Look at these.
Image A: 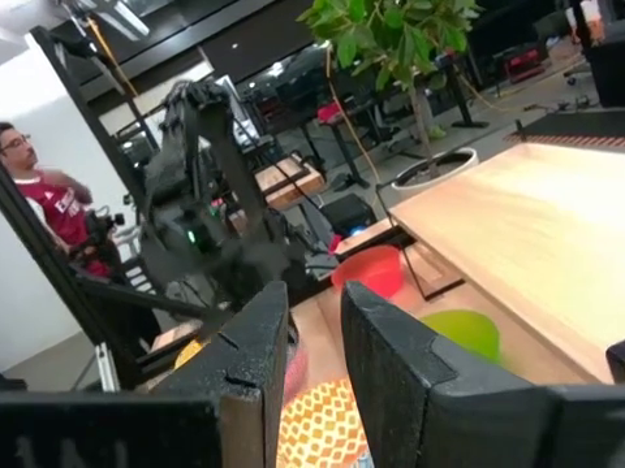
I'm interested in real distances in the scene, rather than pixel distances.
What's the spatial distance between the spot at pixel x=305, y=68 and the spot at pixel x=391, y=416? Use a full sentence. The vector from the spot at pixel x=305, y=68 to the spot at pixel x=391, y=416 has a length of 4.20 m.
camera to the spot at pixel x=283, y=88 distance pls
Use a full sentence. Looking through the camera, the spot at pixel x=283, y=88 is about 3.97 m away.
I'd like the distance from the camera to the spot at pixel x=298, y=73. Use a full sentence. The distance from the camera to the spot at pixel x=298, y=73 comes out to 3.97 m.
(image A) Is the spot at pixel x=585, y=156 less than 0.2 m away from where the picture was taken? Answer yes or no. no
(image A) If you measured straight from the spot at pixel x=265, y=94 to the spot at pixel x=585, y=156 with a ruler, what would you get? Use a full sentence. distance from the spot at pixel x=265, y=94 to the spot at pixel x=585, y=156 is roughly 3.79 m
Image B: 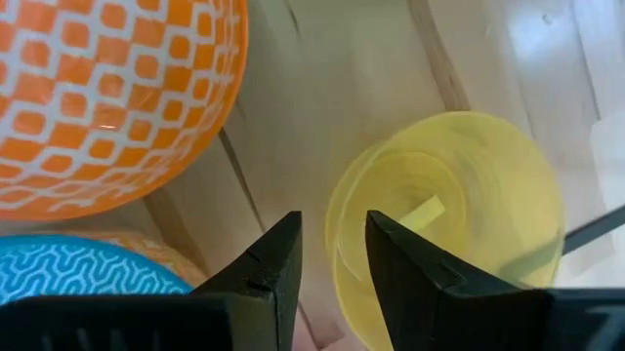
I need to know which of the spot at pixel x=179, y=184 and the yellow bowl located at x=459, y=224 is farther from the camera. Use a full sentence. As for the spot at pixel x=179, y=184 and the yellow bowl located at x=459, y=224, the farther away is the yellow bowl located at x=459, y=224.
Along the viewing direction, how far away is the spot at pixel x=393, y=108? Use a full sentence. In this image, the depth of the spot at pixel x=393, y=108 is roughly 0.17 m.
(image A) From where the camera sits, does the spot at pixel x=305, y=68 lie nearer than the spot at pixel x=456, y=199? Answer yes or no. no
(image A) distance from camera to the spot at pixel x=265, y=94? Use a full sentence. From where the picture was taken, the spot at pixel x=265, y=94 is about 3.95 m away.
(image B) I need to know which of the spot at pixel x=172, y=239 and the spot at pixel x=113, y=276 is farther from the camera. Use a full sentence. Comparing the spot at pixel x=113, y=276 and the spot at pixel x=172, y=239, the more distant object is the spot at pixel x=172, y=239.
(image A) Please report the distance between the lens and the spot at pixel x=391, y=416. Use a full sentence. The z-distance from the camera to the spot at pixel x=391, y=416 is 0.08 m.
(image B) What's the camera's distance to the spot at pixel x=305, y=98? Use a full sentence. Looking through the camera, the spot at pixel x=305, y=98 is about 0.16 m away.
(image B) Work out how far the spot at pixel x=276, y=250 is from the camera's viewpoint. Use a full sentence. The range from the camera to the spot at pixel x=276, y=250 is 0.08 m.
